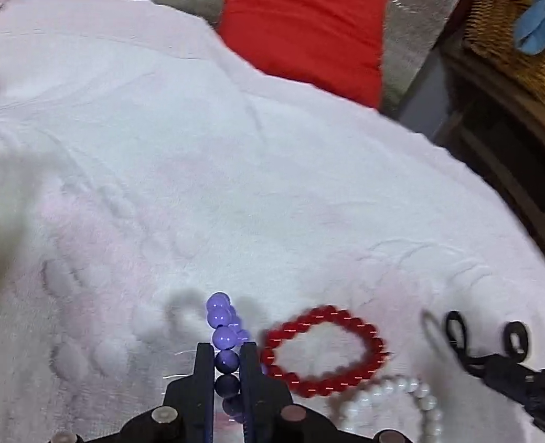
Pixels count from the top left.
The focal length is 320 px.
Query: How much more distant than the point at (275,308) is the point at (194,177)?
Result: 5.4 cm
Query: The point at (420,180) is how far from the camera?
Result: 38.8 cm
Query: Which of these two is further from the camera: the point at (151,371), the point at (49,198)?
Result: The point at (49,198)
Query: Distance, the point at (194,177) to the point at (458,166)?
Result: 56.5 cm
Query: Estimate, in the real 3D scene, the distance from the point at (434,130) to the point at (275,308).
Result: 116.7 cm
Query: Determine whether the point at (458,166) is located at a distance greater than 38 cm from the camera. True or false?
Result: True
Query: Range to the point at (434,130)?
Result: 107.6 cm
Query: Measure the point at (420,180) to the point at (49,198), straight line.
Result: 39.8 cm
